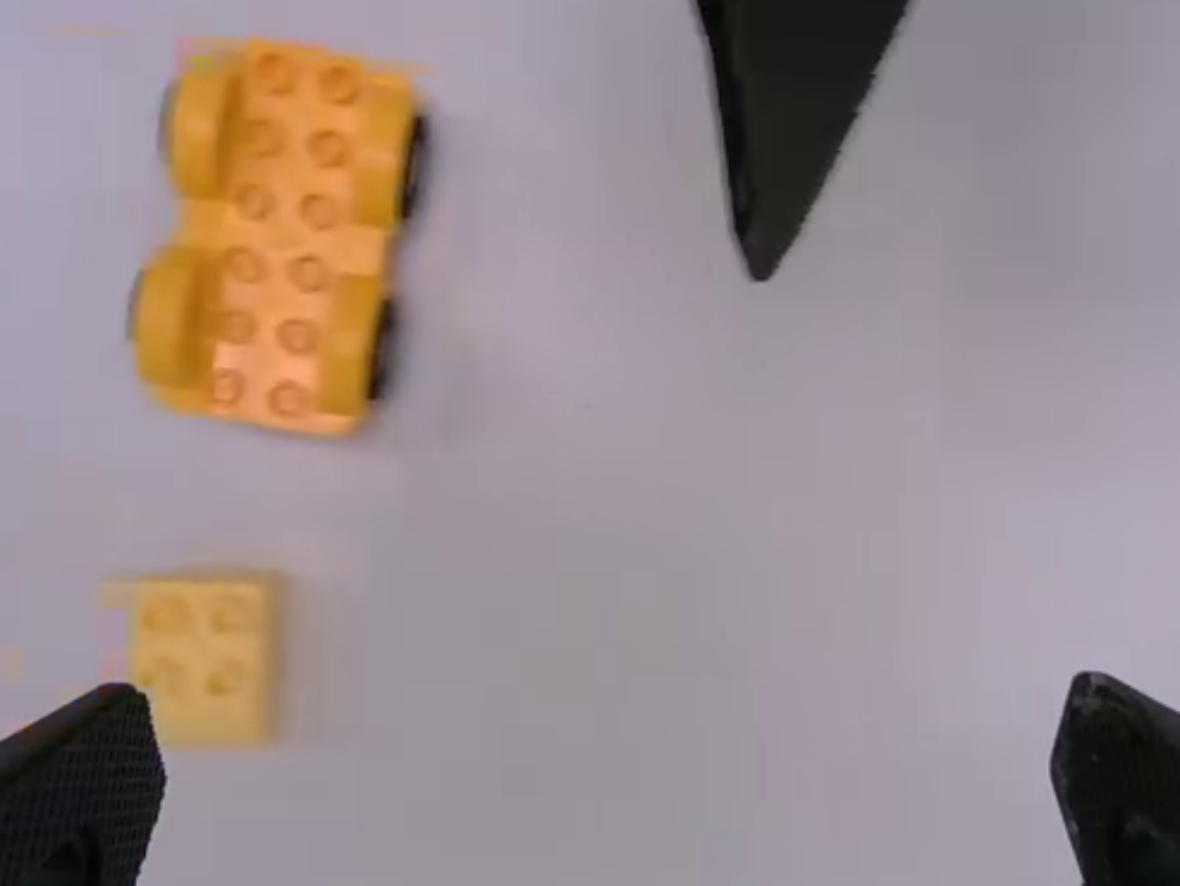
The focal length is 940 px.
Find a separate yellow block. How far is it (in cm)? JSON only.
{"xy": [204, 643], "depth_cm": 23.1}
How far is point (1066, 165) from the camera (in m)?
0.274
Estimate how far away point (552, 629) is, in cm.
26.0
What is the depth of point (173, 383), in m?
0.224
